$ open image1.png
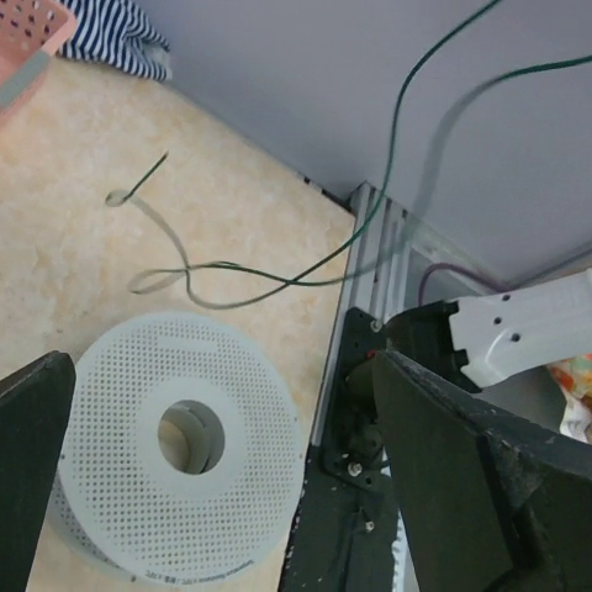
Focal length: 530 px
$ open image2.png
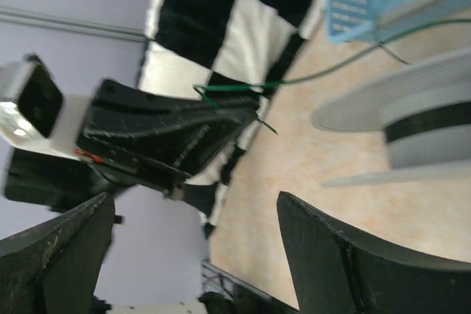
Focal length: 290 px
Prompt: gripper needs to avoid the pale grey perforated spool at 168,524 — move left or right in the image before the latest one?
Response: Right

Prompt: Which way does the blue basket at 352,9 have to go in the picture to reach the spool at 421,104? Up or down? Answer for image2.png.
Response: Down

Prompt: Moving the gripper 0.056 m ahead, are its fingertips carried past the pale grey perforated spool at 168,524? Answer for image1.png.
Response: Yes

